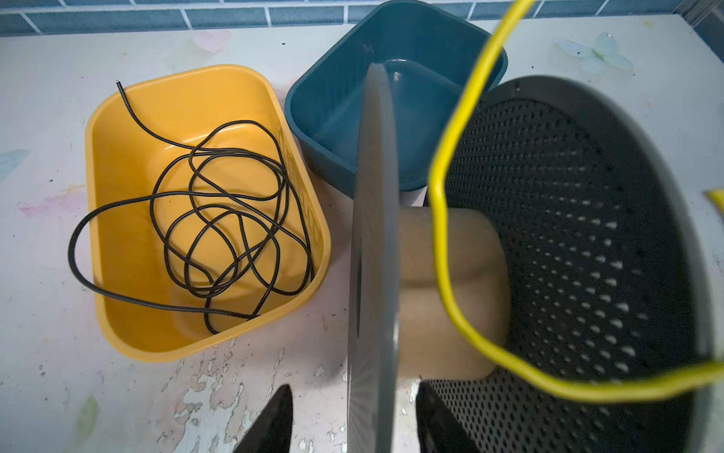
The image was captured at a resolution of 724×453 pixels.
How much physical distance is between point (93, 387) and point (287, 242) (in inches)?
7.67

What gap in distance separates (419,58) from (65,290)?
1.567 feet

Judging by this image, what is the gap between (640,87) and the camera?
1.226 ft

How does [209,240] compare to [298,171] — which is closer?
[298,171]

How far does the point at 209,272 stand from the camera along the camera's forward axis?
24.6 centimetres

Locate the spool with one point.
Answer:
[372, 235]

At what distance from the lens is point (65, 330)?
22.7cm

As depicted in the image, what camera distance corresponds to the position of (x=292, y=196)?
0.278m

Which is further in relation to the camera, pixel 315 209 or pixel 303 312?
pixel 303 312

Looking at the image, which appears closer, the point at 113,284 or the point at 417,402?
the point at 417,402

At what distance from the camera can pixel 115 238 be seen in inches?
8.02

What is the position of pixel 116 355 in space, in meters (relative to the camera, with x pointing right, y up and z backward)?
(-0.206, -0.087, -0.221)

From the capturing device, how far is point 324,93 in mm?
285

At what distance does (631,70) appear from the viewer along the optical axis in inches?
15.18

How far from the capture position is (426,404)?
0.080 m

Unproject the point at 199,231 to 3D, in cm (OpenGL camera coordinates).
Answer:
(-15.6, 1.6, -26.0)

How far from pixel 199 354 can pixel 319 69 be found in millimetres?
280

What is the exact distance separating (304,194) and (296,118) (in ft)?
0.265
